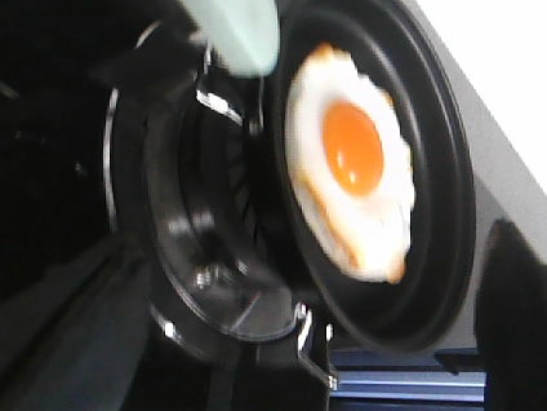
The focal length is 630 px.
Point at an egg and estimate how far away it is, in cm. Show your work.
Location: (346, 149)
Edges: (337, 49), (361, 279)
Size in pixels = √((361 - 337)² + (279 - 49)²) = 231 px
Real size ≈ 10.6 cm
Depth = focal length · real size / size in pixels = 630 · 10.6 / 231 = 28.9 cm
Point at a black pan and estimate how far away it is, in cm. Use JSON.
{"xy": [346, 10], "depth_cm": 30.8}
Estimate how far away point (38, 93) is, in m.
0.245
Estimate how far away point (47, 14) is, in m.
0.256
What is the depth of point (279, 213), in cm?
22.1
